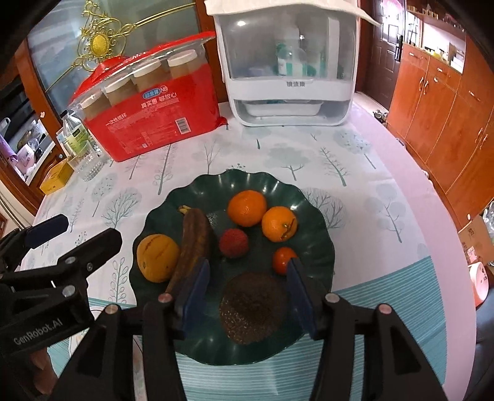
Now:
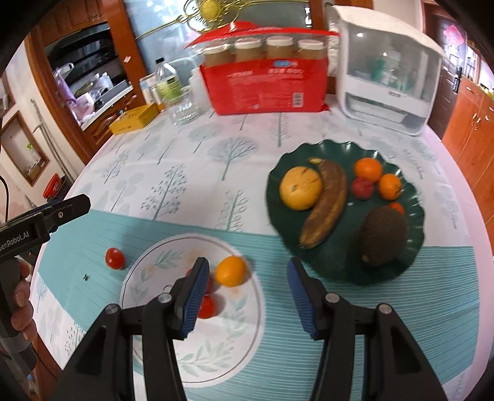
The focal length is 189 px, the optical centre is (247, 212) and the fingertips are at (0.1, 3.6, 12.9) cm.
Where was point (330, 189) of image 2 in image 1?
[183, 258]
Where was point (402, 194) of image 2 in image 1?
[296, 231]
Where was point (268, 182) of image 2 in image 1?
[133, 253]
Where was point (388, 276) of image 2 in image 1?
[274, 350]
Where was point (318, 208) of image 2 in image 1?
[170, 283]
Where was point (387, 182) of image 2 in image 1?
[272, 220]
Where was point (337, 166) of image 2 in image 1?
[197, 219]
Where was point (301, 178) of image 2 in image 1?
[145, 254]
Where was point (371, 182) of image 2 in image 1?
[244, 230]
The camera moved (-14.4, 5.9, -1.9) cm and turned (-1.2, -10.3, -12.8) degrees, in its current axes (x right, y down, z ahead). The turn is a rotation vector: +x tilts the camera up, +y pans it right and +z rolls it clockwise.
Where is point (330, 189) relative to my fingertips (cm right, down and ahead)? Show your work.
In image 1: (183, 258)
Lens distortion: too large to triangulate
Depth: about 21.6 cm
Right of the camera: about 10.2 cm
Down from the camera: about -2.8 cm
From the fingertips = (right, down, depth) - fingertips = (10.2, -2.8, 21.6) - (0.1, 3.6, 12.9) = (10.1, -6.4, 8.7) cm
Is that point where the fingertips would close? no
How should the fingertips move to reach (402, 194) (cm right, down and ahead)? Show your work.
In image 1: (296, 231)
Lens distortion: too large to triangulate
Depth: about 21.9 cm
Right of the camera: about 23.9 cm
Down from the camera: about -2.7 cm
From the fingertips = (right, down, depth) - fingertips = (23.9, -2.7, 21.9) - (0.1, 3.6, 12.9) = (23.8, -6.3, 9.0) cm
Is that point where the fingertips would close? no
